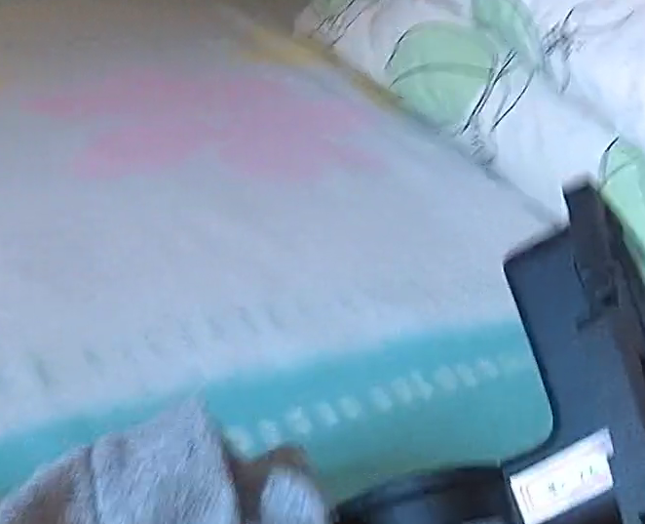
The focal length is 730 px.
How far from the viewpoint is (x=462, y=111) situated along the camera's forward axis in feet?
2.176

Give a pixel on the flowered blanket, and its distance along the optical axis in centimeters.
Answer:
(35, 242), 44.0 centimeters

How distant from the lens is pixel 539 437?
1.354 ft

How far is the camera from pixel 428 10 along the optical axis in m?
0.716

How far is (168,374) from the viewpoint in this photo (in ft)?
1.230

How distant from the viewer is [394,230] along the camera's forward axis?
1.830 ft

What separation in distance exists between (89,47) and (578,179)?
1.626 feet

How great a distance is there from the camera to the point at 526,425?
418 millimetres

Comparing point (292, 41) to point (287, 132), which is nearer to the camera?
point (287, 132)

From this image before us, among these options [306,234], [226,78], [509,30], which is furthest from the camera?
[226,78]

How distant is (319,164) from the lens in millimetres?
615

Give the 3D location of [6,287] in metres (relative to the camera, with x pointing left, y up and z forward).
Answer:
(0.183, -0.009, 0.400)

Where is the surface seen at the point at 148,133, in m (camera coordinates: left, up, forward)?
(0.140, 0.109, 0.589)

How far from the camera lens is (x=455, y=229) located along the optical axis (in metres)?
0.586

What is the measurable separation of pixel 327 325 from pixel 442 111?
324 mm

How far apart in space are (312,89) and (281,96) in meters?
0.048

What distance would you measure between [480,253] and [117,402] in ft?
1.056
